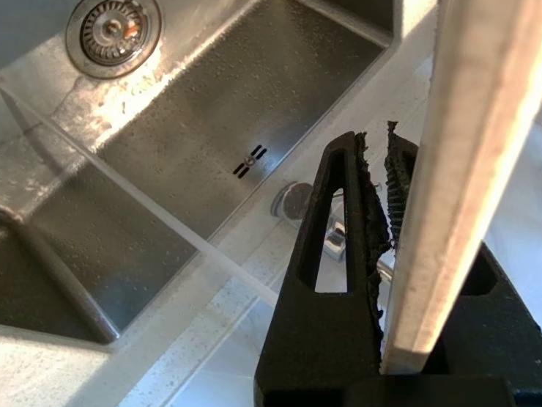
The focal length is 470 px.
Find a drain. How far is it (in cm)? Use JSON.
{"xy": [113, 28], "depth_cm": 52.9}
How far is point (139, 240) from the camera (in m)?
0.546
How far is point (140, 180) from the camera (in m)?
0.578
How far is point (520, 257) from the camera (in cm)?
59.8
